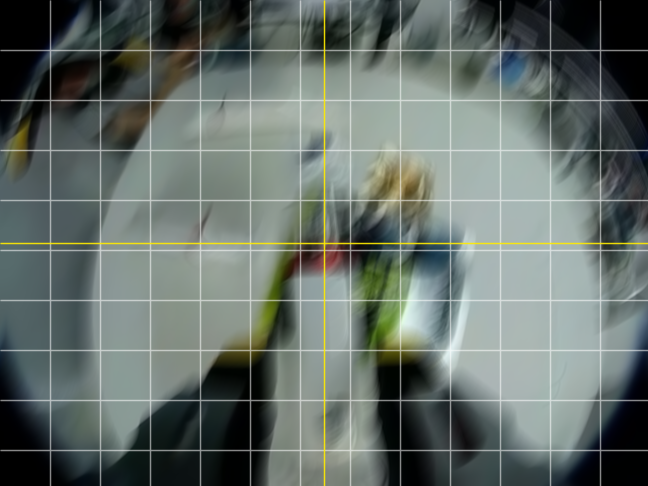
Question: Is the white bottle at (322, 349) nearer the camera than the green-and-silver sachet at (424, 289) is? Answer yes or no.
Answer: yes

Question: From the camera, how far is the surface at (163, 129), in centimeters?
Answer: 21.7 centimetres

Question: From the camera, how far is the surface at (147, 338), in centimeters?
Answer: 12.1 centimetres

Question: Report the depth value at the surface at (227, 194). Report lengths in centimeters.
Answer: 17.7 centimetres

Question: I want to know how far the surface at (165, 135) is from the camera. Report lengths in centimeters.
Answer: 21.1 centimetres

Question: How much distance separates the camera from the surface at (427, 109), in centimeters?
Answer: 26.8 centimetres

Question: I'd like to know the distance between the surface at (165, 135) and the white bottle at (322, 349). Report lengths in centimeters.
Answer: 31.8 centimetres

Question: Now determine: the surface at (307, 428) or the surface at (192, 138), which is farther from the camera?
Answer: the surface at (192, 138)

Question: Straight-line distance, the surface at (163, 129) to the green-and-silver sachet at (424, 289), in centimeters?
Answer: 37.8 centimetres

